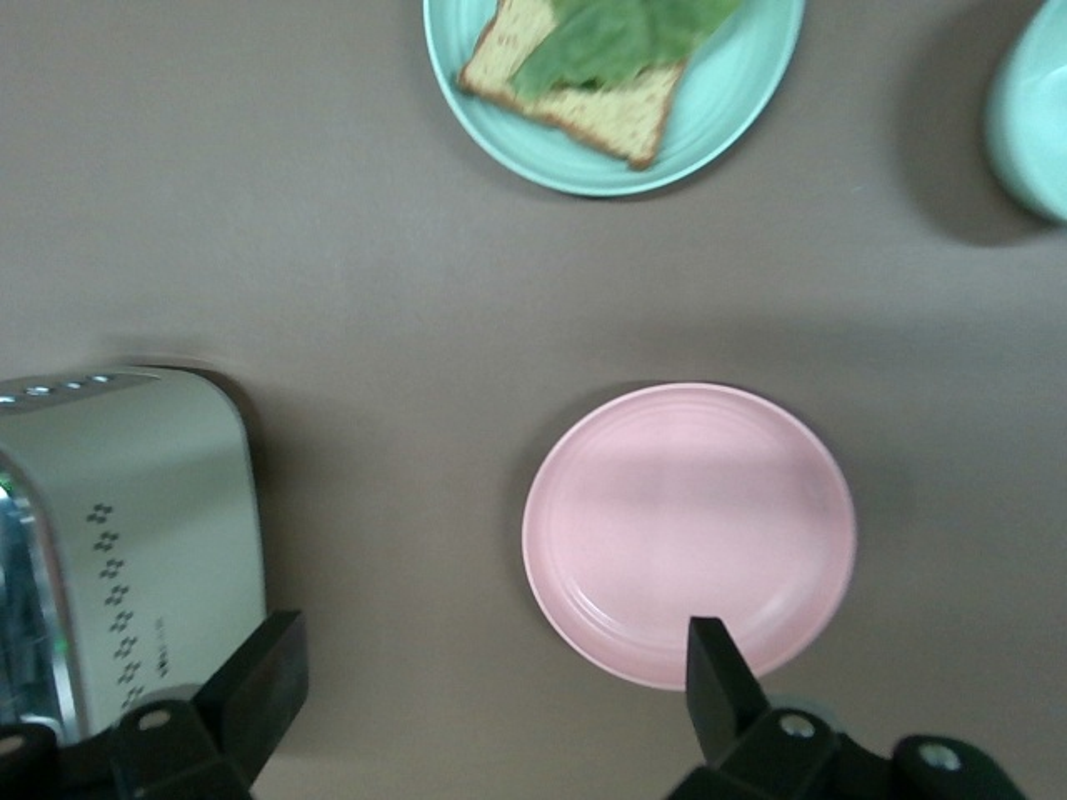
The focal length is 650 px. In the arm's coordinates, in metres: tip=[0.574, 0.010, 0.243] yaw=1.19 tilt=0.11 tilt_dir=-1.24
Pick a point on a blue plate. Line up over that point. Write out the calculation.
Blue plate: pixel (736, 74)
Where the gripper would land: (552, 450)
Gap right in the picture ≈ 0.105 m
Gap up in the picture ≈ 0.211 m
Picture right, in the arm's axes = (cos(yaw), sin(yaw)) = (cos(1.19), sin(1.19)) = (0.372, 0.928)
Picture up, in the arm's axes = (-sin(yaw), cos(yaw)) = (-0.928, 0.372)
Move = gap right × picture right + gap up × picture up = 0.105 × (0.372, 0.928) + 0.211 × (-0.928, 0.372) = (-0.157, 0.176) m
Target = tip + move = (0.574, 0.010) + (-0.157, 0.176) = (0.417, 0.186) m
Length of the move = √((-0.157)² + 0.176²) = 0.236 m
Lined up to begin with (within 0.02 m)? 0.236 ≥ 0.02, so no
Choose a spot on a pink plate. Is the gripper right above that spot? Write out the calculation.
Pink plate: pixel (691, 500)
Where the gripper would land: (552, 450)
Gap right in the picture ≈ 0.085 m
Gap up in the picture ≈ -0.038 m
Picture right, in the arm's axes = (cos(yaw), sin(yaw)) = (cos(1.19), sin(1.19)) = (0.372, 0.928)
Picture up, in the arm's axes = (-sin(yaw), cos(yaw)) = (-0.928, 0.372)
Move = gap right × picture right + gap up × picture up = 0.085 × (0.372, 0.928) + (-0.038) × (-0.928, 0.372) = (0.067, 0.065) m
Target = tip + move = (0.574, 0.010) + (0.067, 0.065) = (0.641, 0.075) m
Length of the move = √(0.067² + 0.065²) = 0.093 m
Lined up (within 0.02 m)? 0.093 ≥ 0.02, so no
